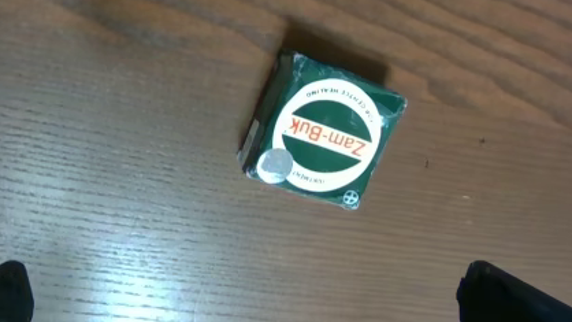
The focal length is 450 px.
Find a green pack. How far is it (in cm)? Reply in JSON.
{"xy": [327, 115], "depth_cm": 21.1}
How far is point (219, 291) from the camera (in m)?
0.248
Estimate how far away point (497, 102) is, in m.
0.261
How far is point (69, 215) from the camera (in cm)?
21.9
